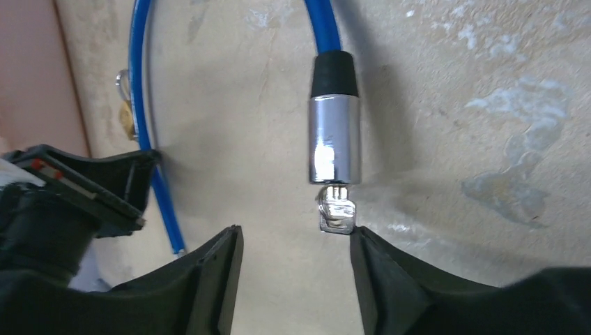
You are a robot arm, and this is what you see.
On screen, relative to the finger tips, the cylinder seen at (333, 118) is higher.
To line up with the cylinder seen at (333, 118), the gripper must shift right.
